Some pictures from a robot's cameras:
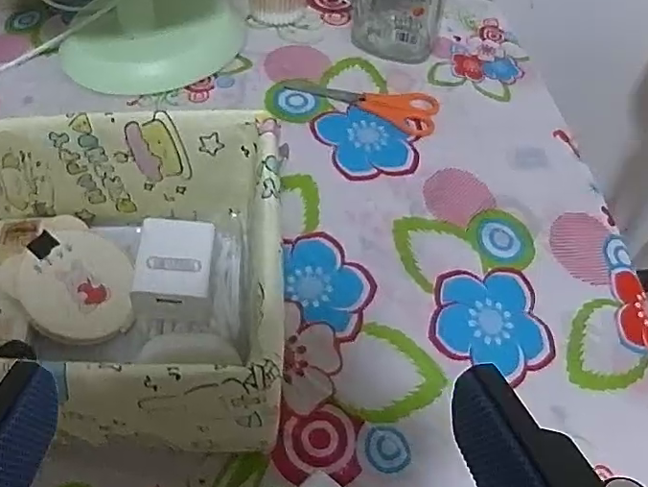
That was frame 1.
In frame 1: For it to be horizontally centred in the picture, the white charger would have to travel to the right.
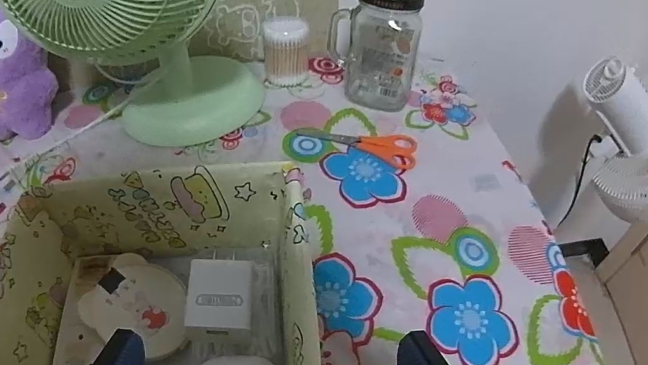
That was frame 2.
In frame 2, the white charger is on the left.
